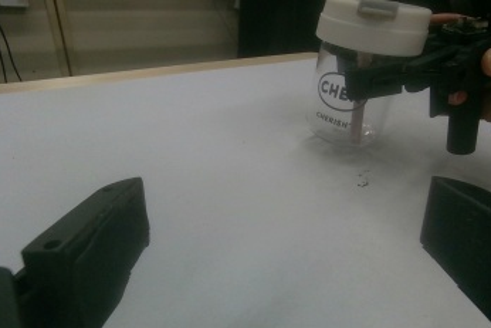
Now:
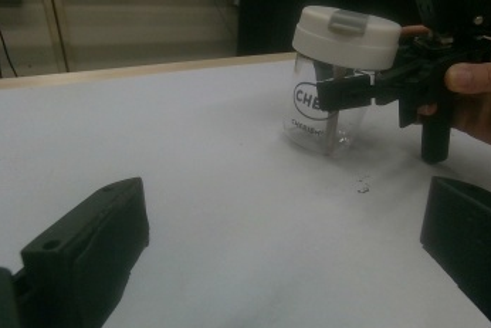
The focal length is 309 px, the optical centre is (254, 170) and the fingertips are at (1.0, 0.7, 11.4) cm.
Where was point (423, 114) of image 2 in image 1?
[452, 103]
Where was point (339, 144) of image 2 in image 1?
[365, 137]
